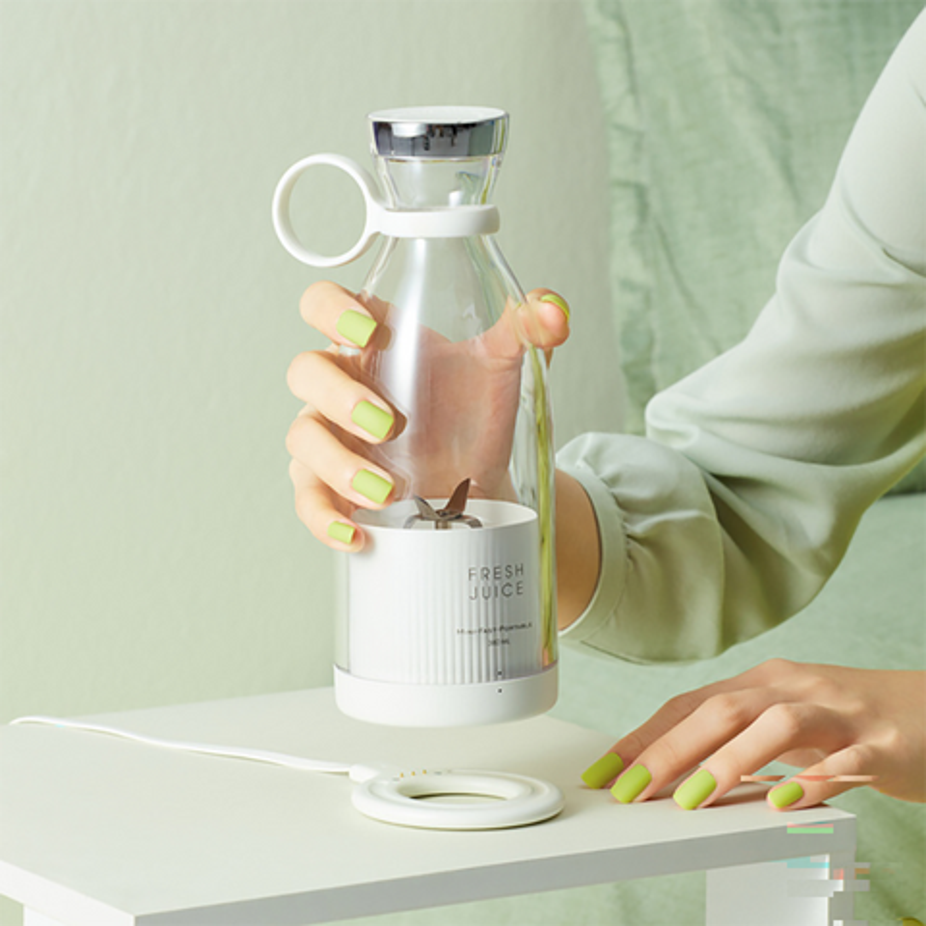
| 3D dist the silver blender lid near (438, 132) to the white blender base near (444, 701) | 199 mm |
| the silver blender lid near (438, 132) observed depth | 764 mm |
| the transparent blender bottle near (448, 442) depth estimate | 815 mm |
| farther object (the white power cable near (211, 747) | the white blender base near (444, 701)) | the white power cable |
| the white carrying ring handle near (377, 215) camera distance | 785 mm |
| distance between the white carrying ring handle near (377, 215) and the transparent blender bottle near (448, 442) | 91 mm |
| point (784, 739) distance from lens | 789 mm |
